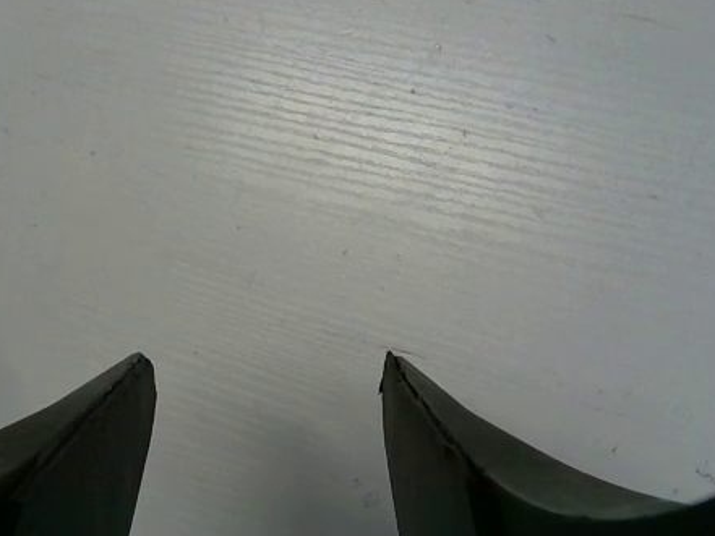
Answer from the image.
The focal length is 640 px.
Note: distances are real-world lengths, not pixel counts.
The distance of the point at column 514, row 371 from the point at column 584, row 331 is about 2.7 centimeters.
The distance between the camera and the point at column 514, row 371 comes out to 22.9 centimeters.
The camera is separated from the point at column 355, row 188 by 23.3 centimeters.
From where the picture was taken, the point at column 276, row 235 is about 23.5 centimeters away.
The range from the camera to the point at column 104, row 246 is 23.9 centimeters.
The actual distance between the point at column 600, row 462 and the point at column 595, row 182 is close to 9.7 centimeters.
